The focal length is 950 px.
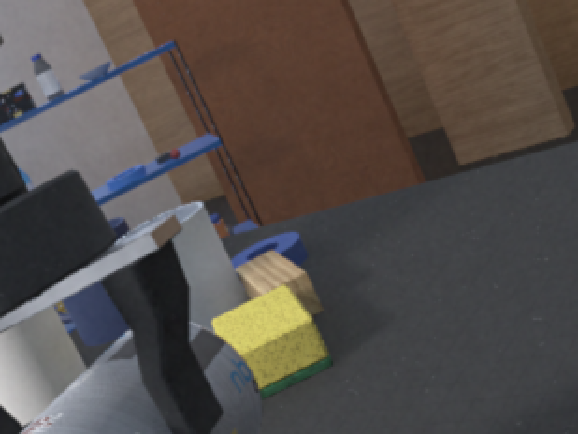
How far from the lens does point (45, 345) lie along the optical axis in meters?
0.629

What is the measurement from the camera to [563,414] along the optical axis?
1.428 feet

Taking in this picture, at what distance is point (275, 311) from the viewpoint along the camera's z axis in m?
0.622

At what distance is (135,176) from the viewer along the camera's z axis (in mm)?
2584

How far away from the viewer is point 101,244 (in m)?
0.286

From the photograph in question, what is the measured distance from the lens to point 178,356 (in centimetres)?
29.0

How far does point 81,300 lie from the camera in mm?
847
